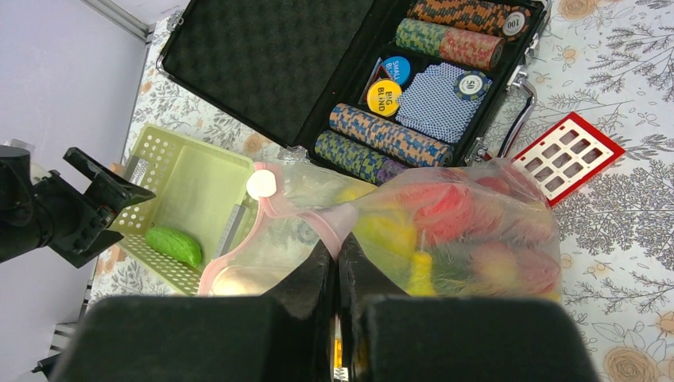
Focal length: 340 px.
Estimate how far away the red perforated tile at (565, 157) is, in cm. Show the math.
True size ≈ 7.7 cm
Edges: (536, 180), (599, 131)
Size in the image = sqrt((599 - 536)^2 + (180 - 131)^2) = 80 px
Distance from the camera = focal length * true size / size in the image = 340 * 7.7 / 80 = 32.7 cm
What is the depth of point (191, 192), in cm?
62.9
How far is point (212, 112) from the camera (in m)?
0.663
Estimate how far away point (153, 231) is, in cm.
58.9
